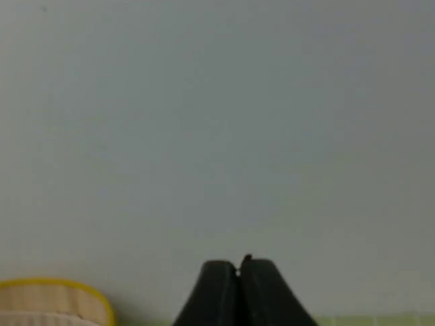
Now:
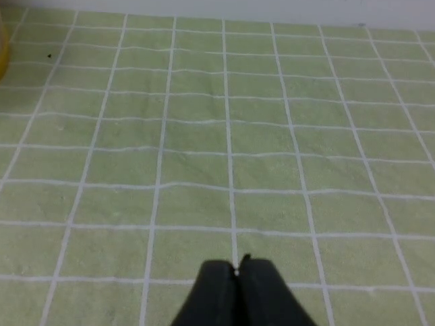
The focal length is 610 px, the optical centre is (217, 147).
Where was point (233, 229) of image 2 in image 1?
out of view
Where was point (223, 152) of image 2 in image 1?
out of view
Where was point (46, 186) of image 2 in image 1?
out of view
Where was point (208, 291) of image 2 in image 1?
on the gripper
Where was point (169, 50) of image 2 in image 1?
out of view
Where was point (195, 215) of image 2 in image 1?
out of view
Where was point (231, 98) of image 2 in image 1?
out of view
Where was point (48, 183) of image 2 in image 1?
out of view
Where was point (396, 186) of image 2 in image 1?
out of view
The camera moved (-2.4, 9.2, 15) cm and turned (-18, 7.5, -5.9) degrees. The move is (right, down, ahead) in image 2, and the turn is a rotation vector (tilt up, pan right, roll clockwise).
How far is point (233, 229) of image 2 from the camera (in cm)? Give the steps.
In image 1: out of view, so can't triangulate
Depth ≈ 33.7 cm
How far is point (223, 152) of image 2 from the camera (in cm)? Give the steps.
In image 1: out of view, so can't triangulate
Depth ≈ 40.0 cm
